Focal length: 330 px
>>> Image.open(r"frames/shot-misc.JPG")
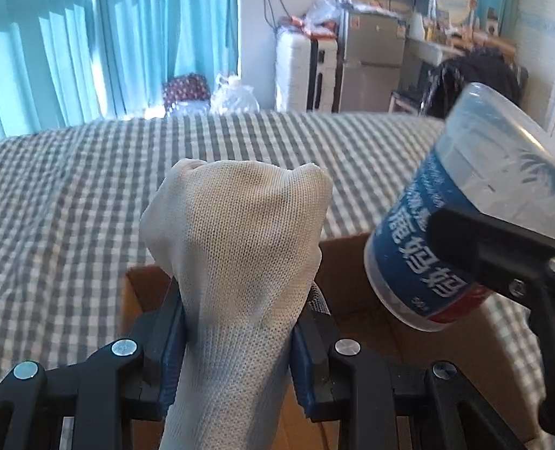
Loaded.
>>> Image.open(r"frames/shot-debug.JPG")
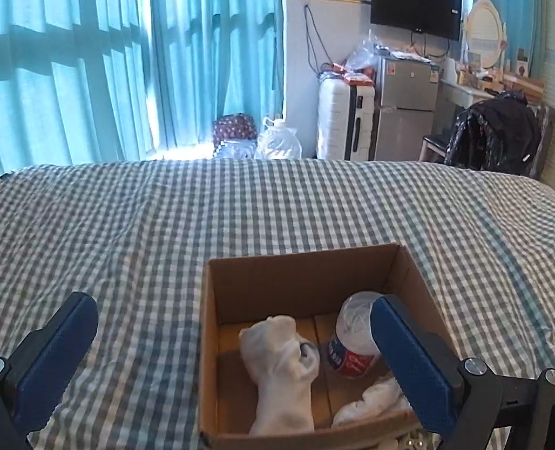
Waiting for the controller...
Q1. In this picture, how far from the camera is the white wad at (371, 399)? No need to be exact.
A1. Around 27 centimetres.

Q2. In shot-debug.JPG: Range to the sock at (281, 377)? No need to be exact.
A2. The camera is 28 centimetres from the sock at (281, 377).

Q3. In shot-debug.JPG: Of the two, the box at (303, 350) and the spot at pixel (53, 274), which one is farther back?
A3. It's the spot at pixel (53, 274).

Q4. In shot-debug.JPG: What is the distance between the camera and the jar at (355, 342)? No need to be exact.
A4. I'd say 30 centimetres.

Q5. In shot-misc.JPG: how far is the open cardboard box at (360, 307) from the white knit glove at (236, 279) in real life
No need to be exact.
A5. Straight line: 22 centimetres.

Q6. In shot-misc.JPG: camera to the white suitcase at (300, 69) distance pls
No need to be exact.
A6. It's about 162 centimetres away.

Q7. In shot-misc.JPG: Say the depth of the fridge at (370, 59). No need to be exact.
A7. 168 centimetres, roughly.

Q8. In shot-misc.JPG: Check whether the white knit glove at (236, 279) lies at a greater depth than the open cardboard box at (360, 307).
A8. no

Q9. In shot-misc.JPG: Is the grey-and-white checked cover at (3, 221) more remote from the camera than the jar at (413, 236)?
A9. yes

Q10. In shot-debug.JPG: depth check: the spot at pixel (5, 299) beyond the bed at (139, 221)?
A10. no

